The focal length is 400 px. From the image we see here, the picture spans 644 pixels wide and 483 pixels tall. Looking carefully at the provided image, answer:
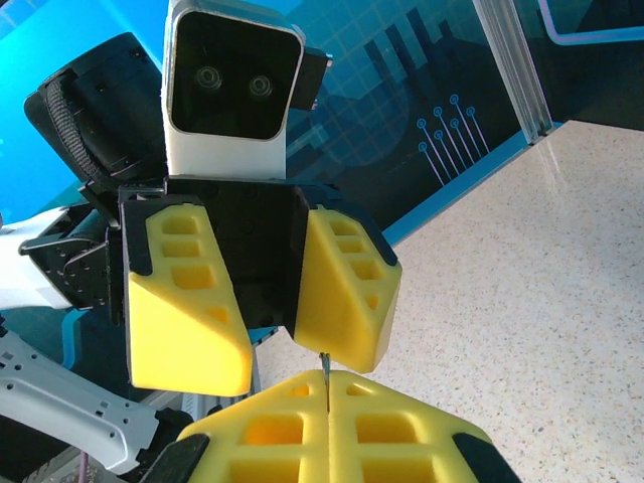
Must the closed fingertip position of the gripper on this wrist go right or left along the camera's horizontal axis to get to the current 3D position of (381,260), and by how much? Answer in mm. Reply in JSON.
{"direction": "right", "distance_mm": 19}

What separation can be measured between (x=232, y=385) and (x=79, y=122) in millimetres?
164

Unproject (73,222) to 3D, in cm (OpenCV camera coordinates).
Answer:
(-17.4, -1.6, 27.3)

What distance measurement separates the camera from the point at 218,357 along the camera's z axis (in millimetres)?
95

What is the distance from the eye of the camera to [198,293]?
4.02 inches

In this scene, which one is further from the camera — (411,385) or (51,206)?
(51,206)

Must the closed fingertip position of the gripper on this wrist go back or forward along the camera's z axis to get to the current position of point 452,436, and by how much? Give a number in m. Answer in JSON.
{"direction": "back", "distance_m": 0.031}

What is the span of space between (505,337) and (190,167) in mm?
425

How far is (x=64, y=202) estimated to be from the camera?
633 millimetres

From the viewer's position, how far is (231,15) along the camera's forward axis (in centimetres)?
12.7

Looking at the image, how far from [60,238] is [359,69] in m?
0.56

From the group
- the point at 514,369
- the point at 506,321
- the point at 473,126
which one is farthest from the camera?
the point at 473,126

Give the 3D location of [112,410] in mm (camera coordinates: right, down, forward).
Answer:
(-233, 181, 430)

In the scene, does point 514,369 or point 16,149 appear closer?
point 514,369

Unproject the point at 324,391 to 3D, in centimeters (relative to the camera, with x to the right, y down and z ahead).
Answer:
(0.0, 2.9, 7.8)

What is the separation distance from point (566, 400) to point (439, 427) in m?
0.40

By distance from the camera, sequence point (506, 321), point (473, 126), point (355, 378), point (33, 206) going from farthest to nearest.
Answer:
point (473, 126) → point (33, 206) → point (506, 321) → point (355, 378)

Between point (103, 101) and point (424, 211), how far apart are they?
0.65 metres

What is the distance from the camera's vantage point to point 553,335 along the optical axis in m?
0.43

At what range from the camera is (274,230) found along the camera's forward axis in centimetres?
17.0

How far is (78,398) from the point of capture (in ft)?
1.35

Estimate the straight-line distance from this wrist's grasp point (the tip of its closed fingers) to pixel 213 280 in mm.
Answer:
43

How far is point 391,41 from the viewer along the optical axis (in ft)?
2.15

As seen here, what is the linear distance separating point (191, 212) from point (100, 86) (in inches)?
4.18

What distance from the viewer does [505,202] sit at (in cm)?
63.1

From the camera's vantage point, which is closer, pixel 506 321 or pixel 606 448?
pixel 606 448

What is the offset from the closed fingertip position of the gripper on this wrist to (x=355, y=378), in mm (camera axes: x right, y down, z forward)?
(6, -6, -9)
